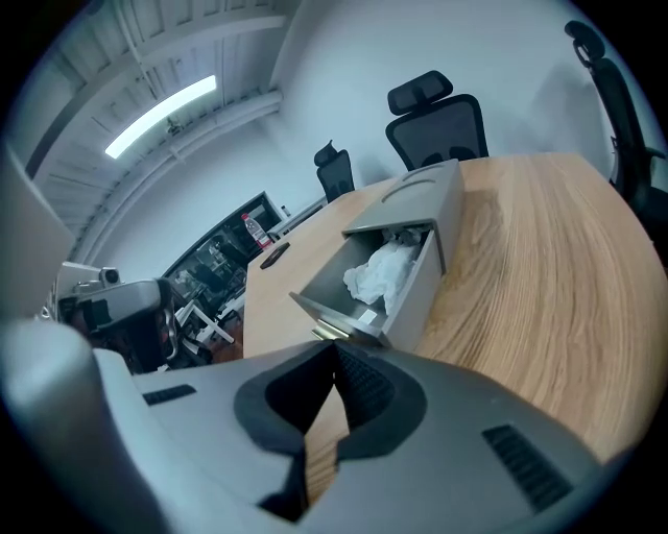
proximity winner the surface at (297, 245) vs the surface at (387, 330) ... The surface at (387, 330).
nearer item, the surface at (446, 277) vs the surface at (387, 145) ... The surface at (446, 277).
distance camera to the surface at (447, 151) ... 60.1 cm.
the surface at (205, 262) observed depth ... 234.4 cm.
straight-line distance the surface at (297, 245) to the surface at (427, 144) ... 84.9 cm.
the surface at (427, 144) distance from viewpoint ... 64.0 cm.
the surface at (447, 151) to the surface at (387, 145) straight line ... 89.4 cm.
